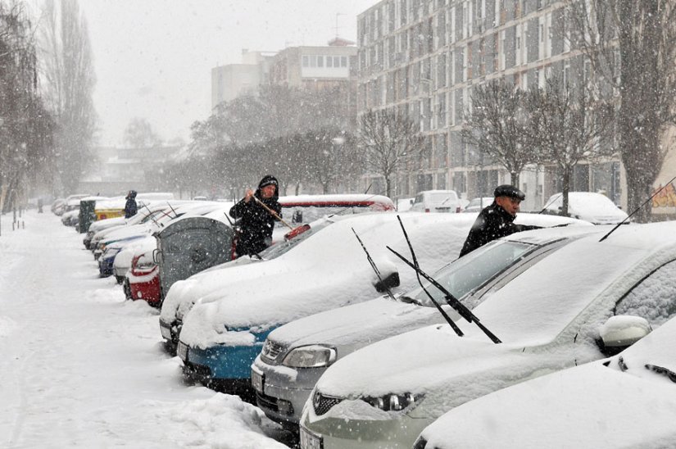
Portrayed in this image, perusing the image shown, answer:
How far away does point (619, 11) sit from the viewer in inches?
1198

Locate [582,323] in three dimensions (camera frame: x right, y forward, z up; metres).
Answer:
(1.14, 4.31, -0.46)

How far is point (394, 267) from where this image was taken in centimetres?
704

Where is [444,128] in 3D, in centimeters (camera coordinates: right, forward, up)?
(737, 6425, 666)

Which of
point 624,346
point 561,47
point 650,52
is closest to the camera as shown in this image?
point 624,346

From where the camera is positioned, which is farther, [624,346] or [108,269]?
[108,269]

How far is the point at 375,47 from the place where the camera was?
7794 centimetres

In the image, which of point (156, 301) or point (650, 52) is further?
point (650, 52)

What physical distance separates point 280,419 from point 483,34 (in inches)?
2147

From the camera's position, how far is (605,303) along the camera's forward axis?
4332 millimetres

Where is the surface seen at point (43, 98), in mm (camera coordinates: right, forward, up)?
(-10008, 31609, 4279)

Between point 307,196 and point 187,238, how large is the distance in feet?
7.18

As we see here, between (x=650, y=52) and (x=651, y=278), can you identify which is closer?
(x=651, y=278)

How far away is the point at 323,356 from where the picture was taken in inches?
225

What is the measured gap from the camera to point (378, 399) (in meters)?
4.24

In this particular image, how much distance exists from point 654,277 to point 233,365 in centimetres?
363

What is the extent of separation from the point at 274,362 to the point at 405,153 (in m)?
47.6

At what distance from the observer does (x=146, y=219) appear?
2191cm

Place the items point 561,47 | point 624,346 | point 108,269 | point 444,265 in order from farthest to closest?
point 561,47 > point 108,269 > point 444,265 > point 624,346

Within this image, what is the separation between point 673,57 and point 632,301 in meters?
28.0

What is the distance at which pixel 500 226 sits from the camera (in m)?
7.55

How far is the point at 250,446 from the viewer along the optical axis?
574 cm

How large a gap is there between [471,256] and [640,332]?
253cm
